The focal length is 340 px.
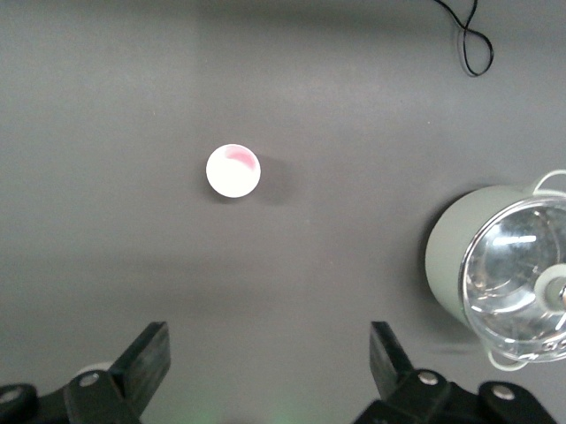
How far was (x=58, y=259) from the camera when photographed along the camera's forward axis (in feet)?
1.889

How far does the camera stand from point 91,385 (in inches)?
4.09

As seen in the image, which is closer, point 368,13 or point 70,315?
point 368,13

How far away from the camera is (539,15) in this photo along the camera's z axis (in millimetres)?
556

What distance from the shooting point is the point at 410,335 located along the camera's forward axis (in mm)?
626

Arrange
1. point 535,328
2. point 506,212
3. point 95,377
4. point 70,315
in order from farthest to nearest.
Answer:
point 70,315
point 535,328
point 506,212
point 95,377

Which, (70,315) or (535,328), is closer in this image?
(535,328)

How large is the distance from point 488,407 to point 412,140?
539 mm

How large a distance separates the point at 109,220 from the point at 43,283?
0.162 metres

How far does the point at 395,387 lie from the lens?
0.366ft

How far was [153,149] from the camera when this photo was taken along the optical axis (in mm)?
557

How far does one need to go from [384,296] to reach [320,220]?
0.598 feet

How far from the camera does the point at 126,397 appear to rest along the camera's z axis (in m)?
0.115

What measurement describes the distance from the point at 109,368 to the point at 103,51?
22.24 inches

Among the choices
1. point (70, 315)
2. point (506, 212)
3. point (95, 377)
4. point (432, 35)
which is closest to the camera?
point (95, 377)

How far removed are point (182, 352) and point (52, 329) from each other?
22.8cm

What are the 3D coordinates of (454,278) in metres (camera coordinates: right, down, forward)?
(0.248, 0.096, 0.501)

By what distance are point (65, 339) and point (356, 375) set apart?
0.528m

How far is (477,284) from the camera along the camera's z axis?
582 millimetres

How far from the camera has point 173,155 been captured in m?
0.560

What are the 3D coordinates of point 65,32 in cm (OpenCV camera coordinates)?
(-34.1, -28.1, 52.5)

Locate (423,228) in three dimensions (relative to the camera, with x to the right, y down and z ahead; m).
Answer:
(0.242, 0.026, 0.598)

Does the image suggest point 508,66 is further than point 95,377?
Yes
